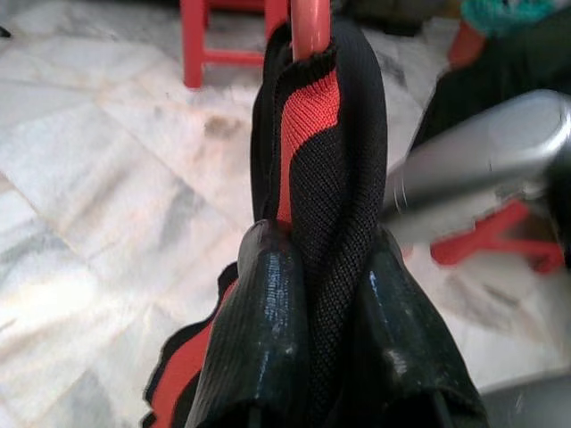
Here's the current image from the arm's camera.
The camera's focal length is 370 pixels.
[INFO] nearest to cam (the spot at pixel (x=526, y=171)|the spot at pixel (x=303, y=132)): the spot at pixel (x=303, y=132)
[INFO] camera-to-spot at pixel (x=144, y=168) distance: 39.4 in
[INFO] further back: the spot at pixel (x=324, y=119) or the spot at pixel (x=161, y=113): the spot at pixel (x=161, y=113)
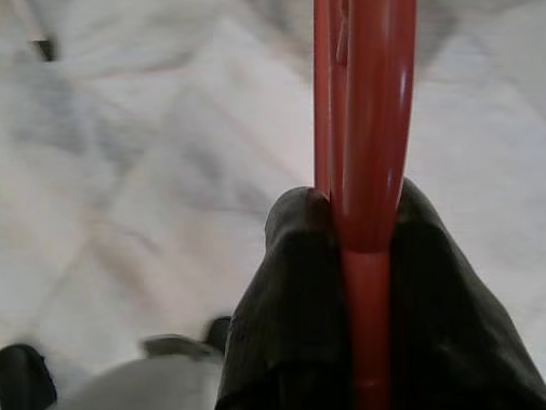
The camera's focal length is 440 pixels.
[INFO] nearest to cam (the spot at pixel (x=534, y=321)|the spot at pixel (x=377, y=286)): the spot at pixel (x=377, y=286)
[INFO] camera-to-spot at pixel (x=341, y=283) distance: 2.4 in
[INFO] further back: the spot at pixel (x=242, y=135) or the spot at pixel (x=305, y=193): the spot at pixel (x=242, y=135)
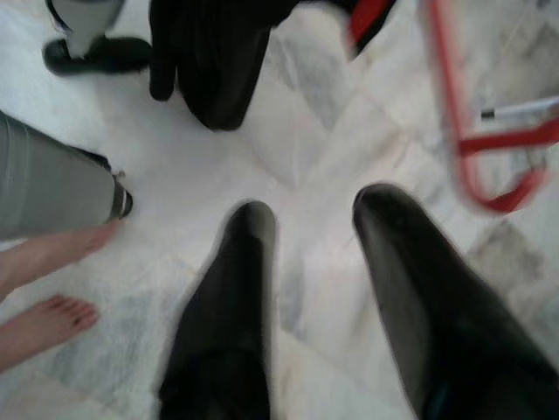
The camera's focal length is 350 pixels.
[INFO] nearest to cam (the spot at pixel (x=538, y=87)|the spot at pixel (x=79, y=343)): the spot at pixel (x=79, y=343)
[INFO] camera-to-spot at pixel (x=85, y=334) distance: 27.3 in
